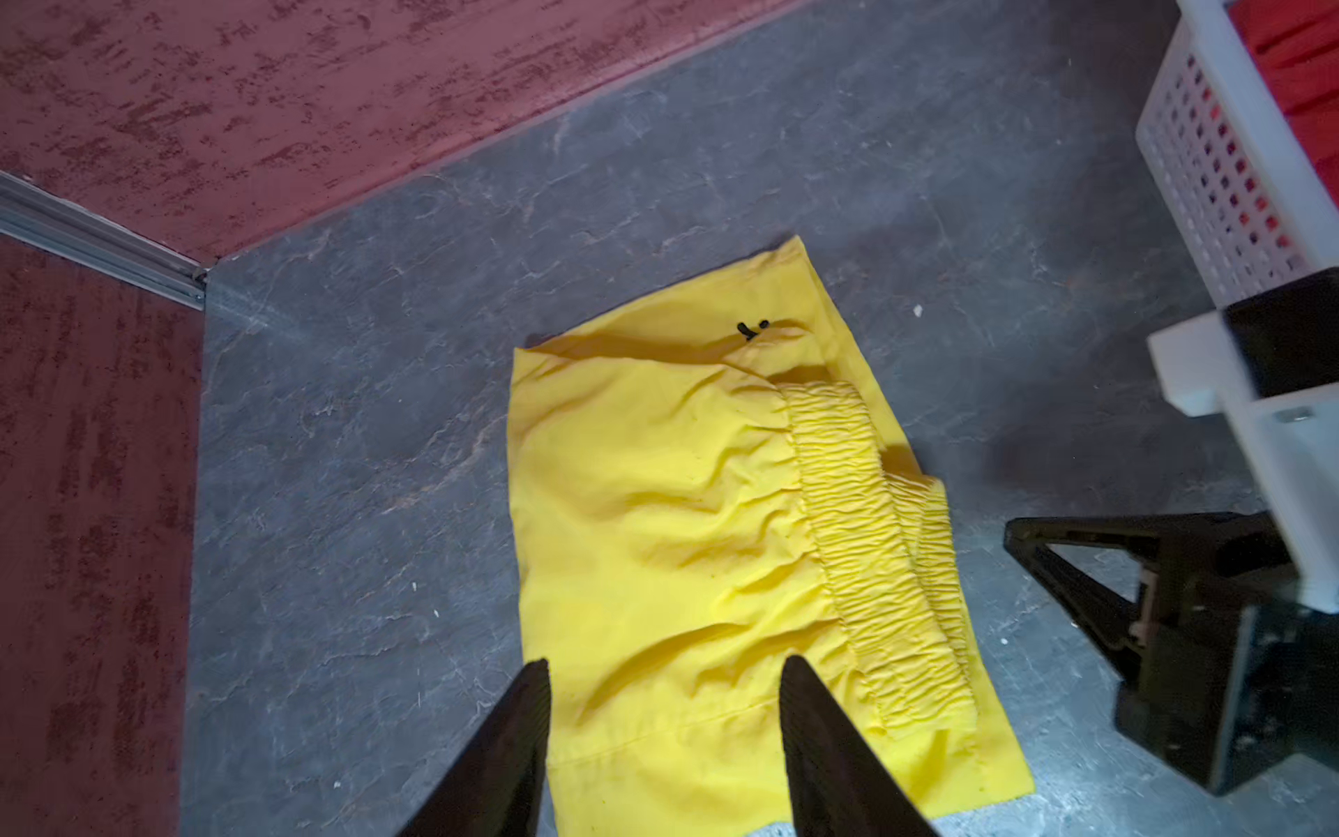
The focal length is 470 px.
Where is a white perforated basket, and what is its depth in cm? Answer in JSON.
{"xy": [1220, 152], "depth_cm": 24.2}
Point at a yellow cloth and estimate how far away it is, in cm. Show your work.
Location: (732, 515)
Edges: (522, 634), (946, 505)
Apparent size = √((946 − 522)² + (634 − 505)²) = 443 px
Physical size ≈ 27.9 cm
Depth = focal length × physical size / apparent size = 470 × 27.9 / 443 = 29.6 cm
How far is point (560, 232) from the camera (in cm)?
41.4
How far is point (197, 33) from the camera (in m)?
0.352
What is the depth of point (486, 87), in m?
0.442
